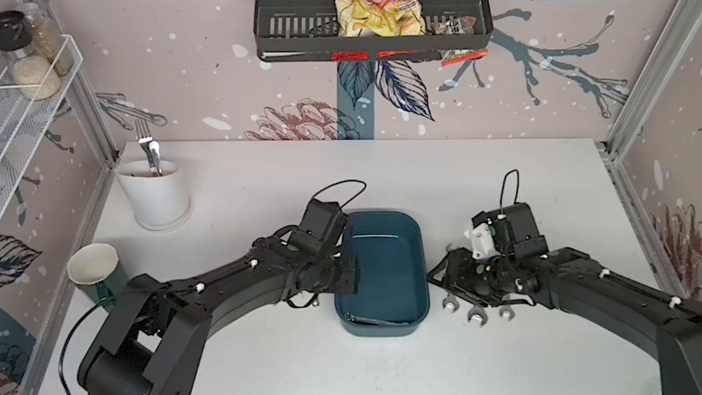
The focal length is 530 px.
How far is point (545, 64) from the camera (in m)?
1.142
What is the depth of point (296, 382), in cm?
89.4
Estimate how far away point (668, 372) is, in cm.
48.3
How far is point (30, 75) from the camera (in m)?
0.848
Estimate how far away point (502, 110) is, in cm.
123.1
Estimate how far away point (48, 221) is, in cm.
101.7
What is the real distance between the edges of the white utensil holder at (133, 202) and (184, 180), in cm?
12.1
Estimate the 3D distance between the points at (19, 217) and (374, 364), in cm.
68.9
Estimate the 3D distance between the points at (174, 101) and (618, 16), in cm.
94.2
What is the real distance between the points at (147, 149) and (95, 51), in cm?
22.9
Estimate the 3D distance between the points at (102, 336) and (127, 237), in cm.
61.6
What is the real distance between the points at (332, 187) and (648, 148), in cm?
86.5
